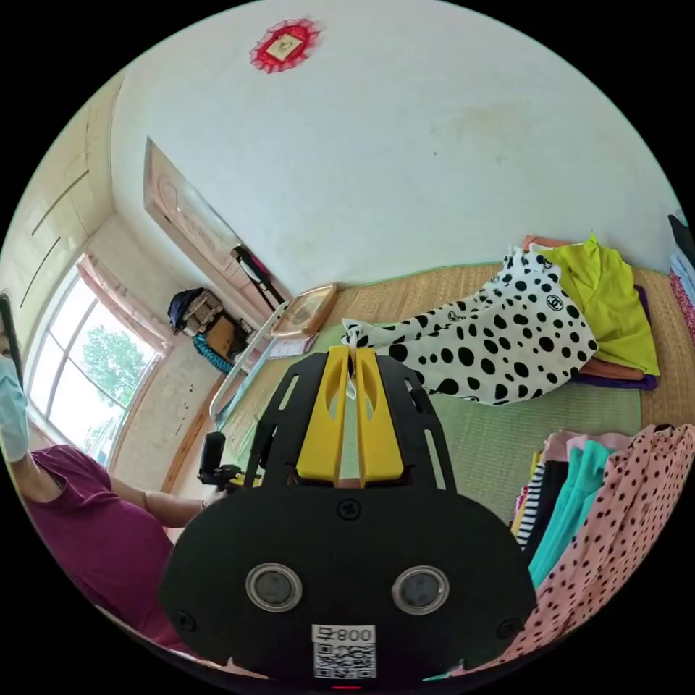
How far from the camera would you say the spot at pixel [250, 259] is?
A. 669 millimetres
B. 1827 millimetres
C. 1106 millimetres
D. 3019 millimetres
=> C. 1106 millimetres
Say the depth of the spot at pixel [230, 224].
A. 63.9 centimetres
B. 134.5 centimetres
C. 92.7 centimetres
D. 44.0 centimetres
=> C. 92.7 centimetres
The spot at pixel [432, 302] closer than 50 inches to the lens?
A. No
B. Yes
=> B. Yes
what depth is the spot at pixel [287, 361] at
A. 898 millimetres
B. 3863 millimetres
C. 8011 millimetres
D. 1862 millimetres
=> A. 898 millimetres
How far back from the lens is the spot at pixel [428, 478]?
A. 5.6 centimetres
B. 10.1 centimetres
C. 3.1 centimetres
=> A. 5.6 centimetres
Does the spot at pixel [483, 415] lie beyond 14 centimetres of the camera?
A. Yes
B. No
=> A. Yes
